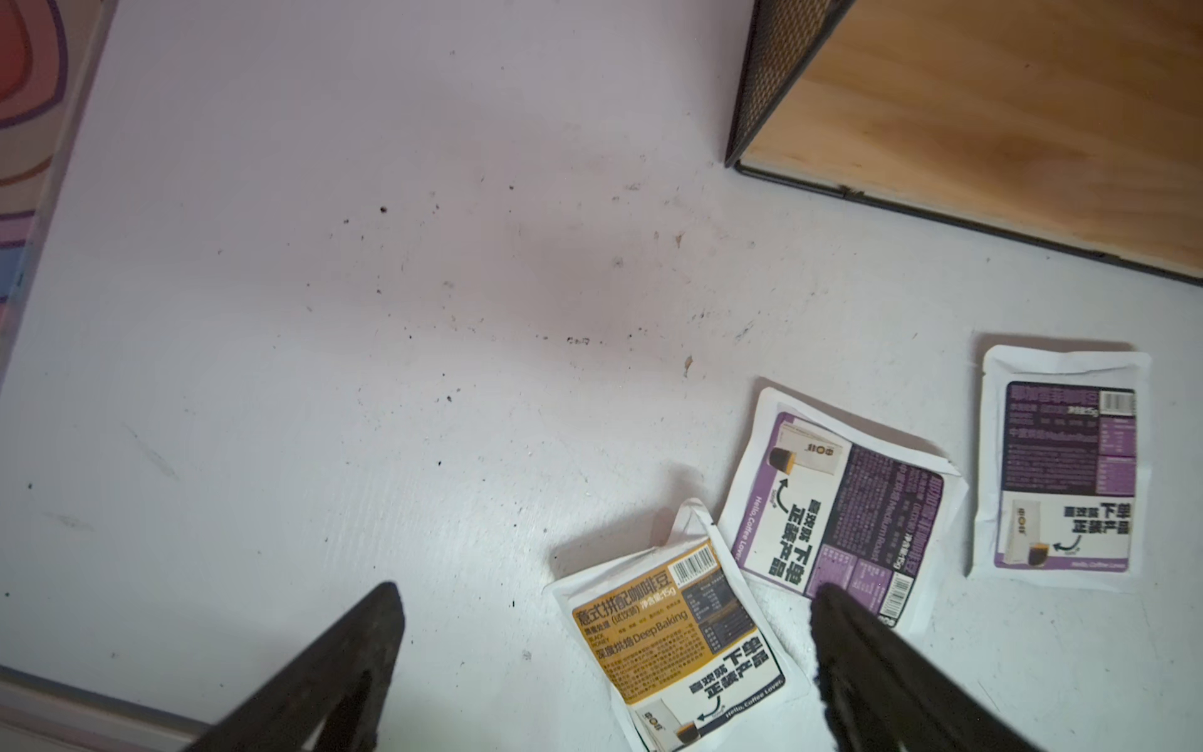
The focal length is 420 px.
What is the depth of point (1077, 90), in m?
0.22
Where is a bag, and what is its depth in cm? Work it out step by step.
Position in the image: (661, 612)
Edge pixels: (608, 679), (751, 594)
Size in the image = √((751 - 608)² + (679 - 594)²) = 166 px
Physical size ≈ 8.4 cm
Distance from the camera = focal length × physical size / size in the image = 420 × 8.4 / 166 = 21.3 cm
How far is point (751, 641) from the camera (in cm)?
21.7
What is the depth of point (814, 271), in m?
0.23
